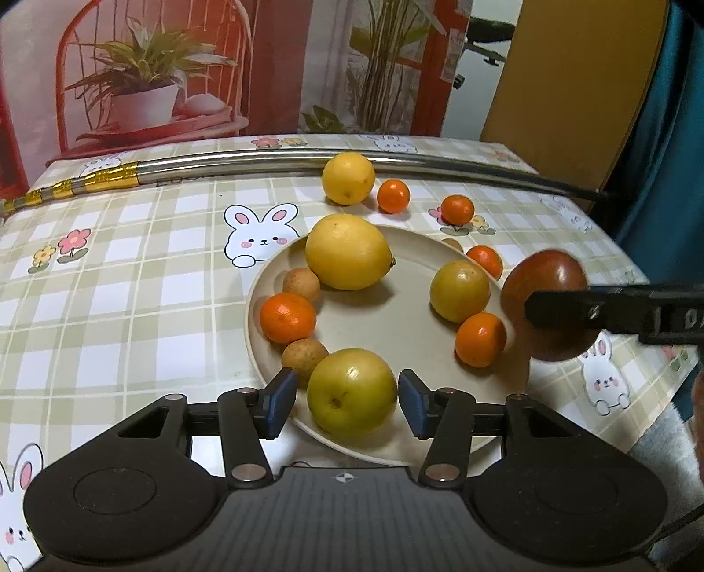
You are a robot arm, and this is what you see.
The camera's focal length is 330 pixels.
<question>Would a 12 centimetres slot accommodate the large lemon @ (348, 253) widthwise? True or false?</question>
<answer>True.</answer>
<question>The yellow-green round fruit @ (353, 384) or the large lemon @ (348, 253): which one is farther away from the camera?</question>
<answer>large lemon</answer>
